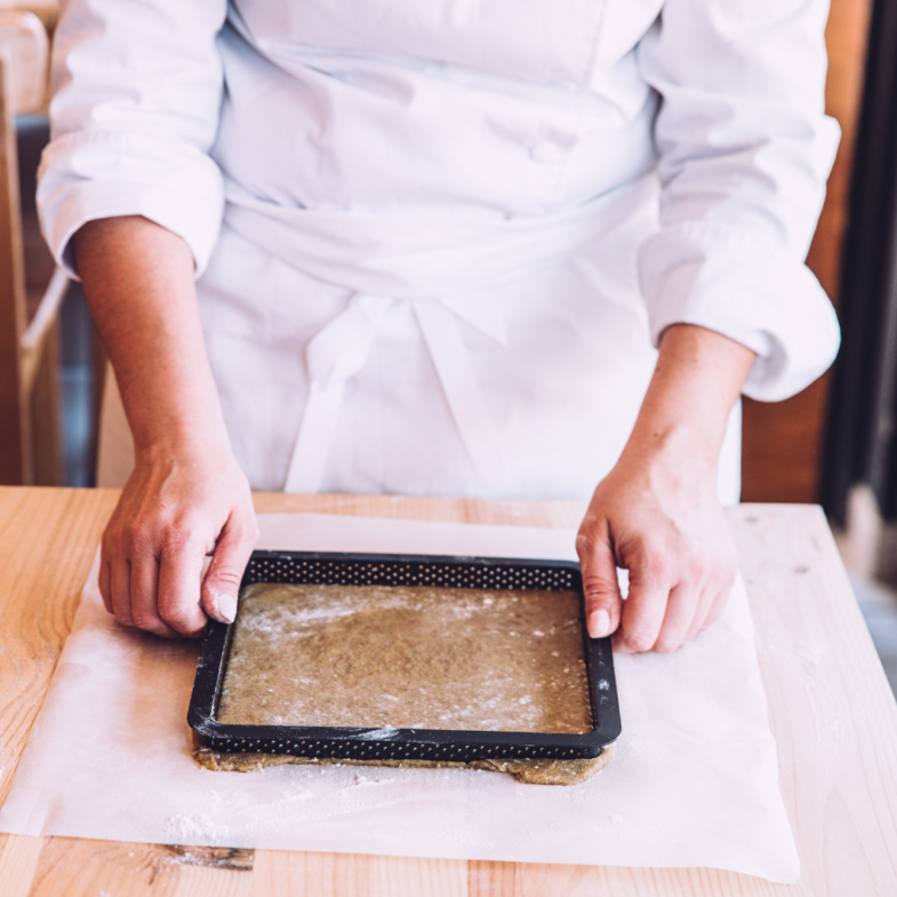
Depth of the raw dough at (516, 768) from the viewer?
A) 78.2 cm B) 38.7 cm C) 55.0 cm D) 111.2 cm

A)

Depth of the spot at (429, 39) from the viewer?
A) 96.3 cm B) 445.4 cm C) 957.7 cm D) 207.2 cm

A)

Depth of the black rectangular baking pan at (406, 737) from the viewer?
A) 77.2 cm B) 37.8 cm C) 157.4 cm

A)

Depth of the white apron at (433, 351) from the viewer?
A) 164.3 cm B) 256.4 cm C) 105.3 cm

C)

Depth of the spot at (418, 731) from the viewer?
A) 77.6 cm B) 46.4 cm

A)

